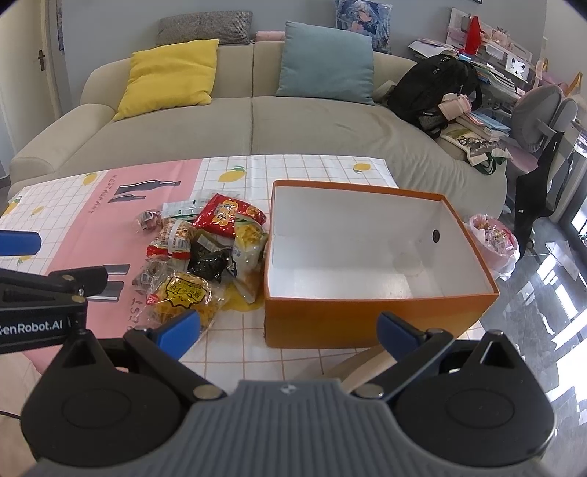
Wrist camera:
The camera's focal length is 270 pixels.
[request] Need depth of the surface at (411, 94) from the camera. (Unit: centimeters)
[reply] The depth is 95.2 centimeters.
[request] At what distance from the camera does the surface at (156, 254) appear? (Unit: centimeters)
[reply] Around 41.4 centimeters.
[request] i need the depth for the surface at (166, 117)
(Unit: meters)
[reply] About 0.886 meters.
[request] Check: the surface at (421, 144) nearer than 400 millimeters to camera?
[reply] no
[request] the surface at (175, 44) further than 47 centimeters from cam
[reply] yes
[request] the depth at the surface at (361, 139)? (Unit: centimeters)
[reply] That's 80.4 centimeters.
